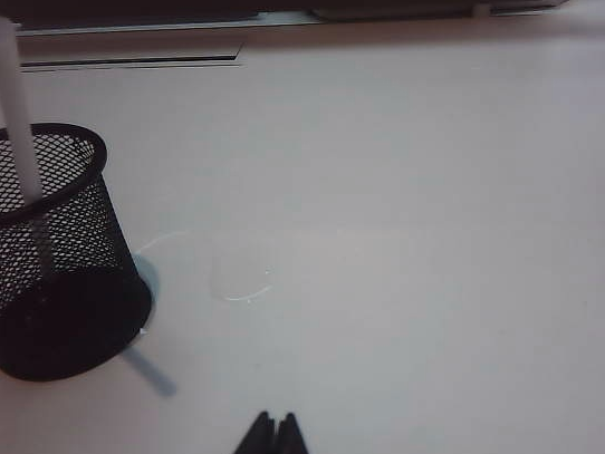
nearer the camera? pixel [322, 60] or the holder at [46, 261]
the holder at [46, 261]

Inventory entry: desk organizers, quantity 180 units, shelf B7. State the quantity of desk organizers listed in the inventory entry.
180 units

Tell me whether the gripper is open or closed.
The gripper looks closed, with its two dark tips close together.

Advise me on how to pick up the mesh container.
Grip its rim gently, keeping it upright

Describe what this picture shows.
A black mesh cup with a pale stick in it stands at the left of a mostly bare white surface, with dark gripper tips at the bottom edge.

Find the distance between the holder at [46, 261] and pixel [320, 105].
32.4 centimetres

